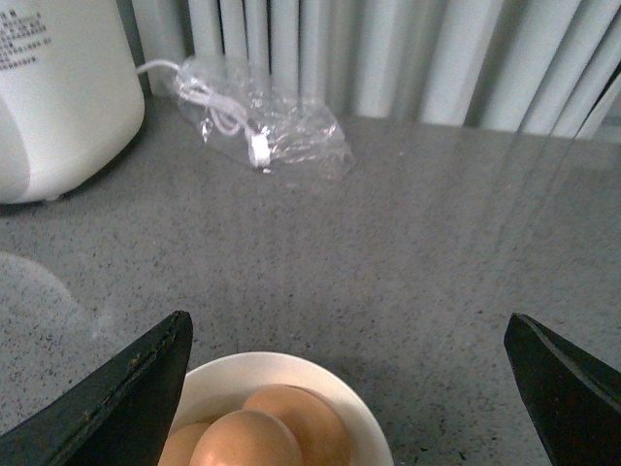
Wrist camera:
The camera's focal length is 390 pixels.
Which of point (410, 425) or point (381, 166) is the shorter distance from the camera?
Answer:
Point (410, 425).
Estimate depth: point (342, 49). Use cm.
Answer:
Roughly 47cm.
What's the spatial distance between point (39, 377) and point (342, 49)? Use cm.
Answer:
Roughly 44cm.
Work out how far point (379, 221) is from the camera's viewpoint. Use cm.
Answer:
Roughly 35cm.
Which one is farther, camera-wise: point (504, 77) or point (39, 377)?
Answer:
Point (504, 77).
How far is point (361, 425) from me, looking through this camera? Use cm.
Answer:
Roughly 18cm.
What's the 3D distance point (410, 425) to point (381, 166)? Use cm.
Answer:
Roughly 28cm.
